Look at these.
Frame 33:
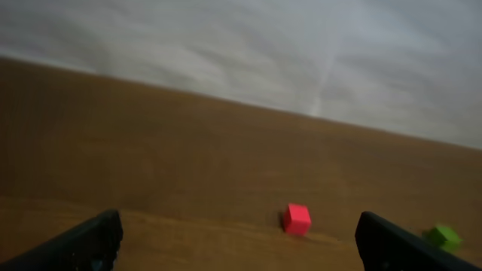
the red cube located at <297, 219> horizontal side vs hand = Right
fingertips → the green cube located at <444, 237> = 39.5 centimetres
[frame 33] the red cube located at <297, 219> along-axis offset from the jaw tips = 16.0 centimetres
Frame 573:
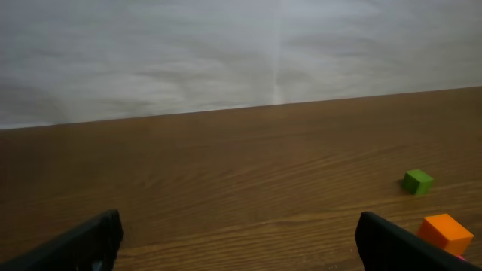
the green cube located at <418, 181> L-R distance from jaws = 25.4 centimetres to the right
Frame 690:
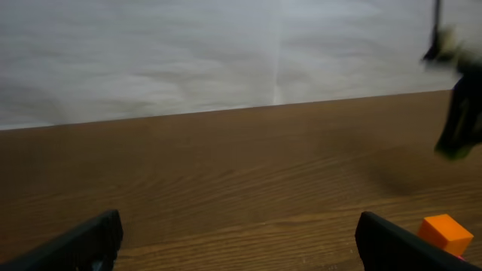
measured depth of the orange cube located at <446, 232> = 21.7 centimetres
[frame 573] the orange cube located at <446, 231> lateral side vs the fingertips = Right
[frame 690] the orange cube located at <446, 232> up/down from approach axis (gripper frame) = 10.0 centimetres down
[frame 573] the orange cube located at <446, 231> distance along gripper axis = 9.8 centimetres
